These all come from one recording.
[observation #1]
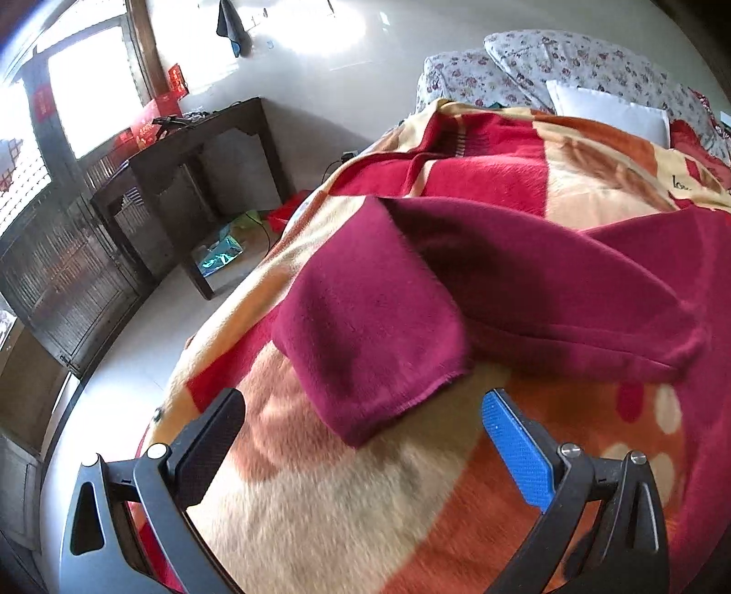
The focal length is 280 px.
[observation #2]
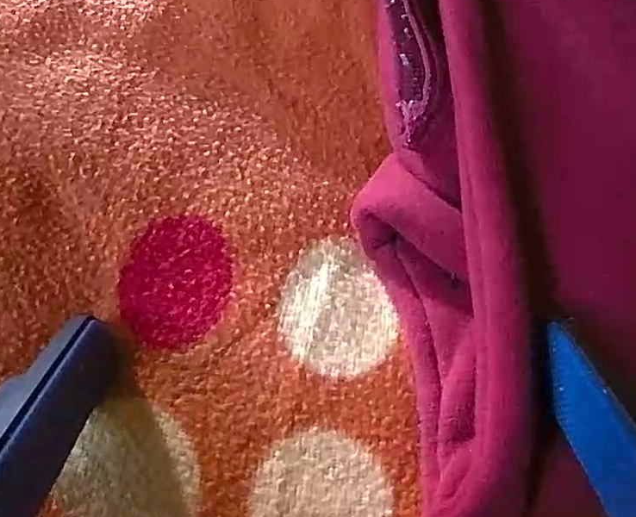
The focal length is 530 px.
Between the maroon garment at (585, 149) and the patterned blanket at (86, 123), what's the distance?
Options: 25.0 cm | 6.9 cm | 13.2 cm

13.2 cm

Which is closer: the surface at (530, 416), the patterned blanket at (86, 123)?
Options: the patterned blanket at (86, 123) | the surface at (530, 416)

the surface at (530, 416)

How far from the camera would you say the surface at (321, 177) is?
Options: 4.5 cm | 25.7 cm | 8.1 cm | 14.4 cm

14.4 cm

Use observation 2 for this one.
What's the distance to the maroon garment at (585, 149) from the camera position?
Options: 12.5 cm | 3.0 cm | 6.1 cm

12.5 cm

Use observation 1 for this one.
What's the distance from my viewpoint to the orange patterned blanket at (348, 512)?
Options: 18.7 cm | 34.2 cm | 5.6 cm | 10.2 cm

10.2 cm

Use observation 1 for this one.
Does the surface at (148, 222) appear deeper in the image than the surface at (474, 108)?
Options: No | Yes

Yes

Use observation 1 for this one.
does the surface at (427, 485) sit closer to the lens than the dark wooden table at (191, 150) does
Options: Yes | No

Yes

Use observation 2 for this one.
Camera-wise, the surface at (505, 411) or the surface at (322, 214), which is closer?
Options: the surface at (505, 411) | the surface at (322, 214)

the surface at (505, 411)

